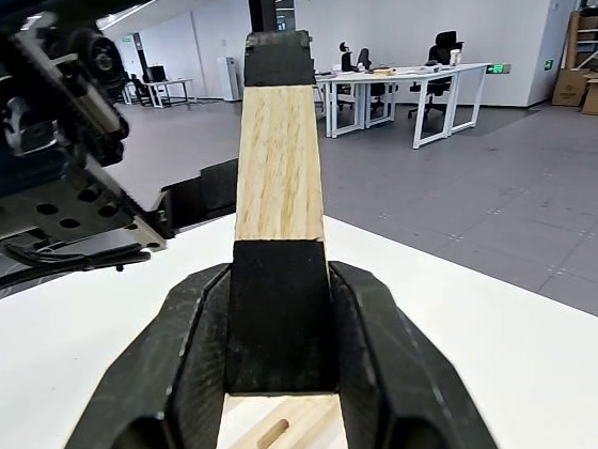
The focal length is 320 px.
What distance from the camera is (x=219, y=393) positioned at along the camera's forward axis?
0.074 meters

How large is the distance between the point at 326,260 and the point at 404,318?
0.030 m

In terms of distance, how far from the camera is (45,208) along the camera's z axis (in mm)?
118

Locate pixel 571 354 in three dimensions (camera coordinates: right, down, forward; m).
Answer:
(0.263, 0.125, 0.315)

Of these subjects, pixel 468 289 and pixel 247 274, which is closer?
pixel 247 274

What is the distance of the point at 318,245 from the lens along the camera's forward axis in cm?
9.5

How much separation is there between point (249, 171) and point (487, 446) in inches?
3.72

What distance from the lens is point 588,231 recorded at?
1.828 m

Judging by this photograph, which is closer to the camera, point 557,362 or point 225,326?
point 225,326

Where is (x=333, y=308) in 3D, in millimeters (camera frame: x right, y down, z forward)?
(9, 22, 84)

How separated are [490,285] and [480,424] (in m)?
0.415

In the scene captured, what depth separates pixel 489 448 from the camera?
0.059 metres

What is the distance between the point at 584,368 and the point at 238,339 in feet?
1.210

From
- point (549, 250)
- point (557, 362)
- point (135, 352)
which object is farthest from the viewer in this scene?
point (549, 250)

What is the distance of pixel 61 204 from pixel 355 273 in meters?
0.108

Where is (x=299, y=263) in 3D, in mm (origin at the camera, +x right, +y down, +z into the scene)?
(0, 11, 92)

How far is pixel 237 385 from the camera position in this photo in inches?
3.00

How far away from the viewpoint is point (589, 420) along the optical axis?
10.09 inches

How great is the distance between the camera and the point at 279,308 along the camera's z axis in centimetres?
8.5

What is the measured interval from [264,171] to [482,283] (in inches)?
16.12

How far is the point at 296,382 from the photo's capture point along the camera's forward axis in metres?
0.077

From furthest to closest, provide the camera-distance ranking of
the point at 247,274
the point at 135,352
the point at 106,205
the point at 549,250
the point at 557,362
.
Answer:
the point at 549,250 > the point at 557,362 > the point at 106,205 > the point at 247,274 > the point at 135,352

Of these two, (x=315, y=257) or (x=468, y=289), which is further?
(x=468, y=289)
